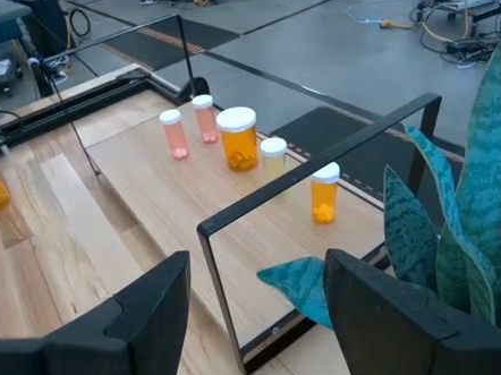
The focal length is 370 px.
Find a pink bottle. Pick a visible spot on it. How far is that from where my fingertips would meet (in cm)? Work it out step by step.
Where the fingertips would meet: pixel (260, 266), depth ≈ 10.9 cm
Pink bottle: pixel (170, 117), depth ≈ 45.1 cm
Ahead = object depth - fingertip depth = 45.1 - 10.9 = 34.2 cm
Right of the fingertips ≈ -7.7 cm
Down from the fingertips ≈ -12.4 cm
Total distance = sqrt(ahead^2 + right^2 + down^2) = sqrt(34.2^2 + (-7.7)^2 + (-12.4)^2) = 37.2 cm
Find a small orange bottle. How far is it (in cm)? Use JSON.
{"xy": [324, 186], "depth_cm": 34.3}
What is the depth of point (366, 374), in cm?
8.0
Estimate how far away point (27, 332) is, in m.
0.38
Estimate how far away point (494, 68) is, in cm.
19.2
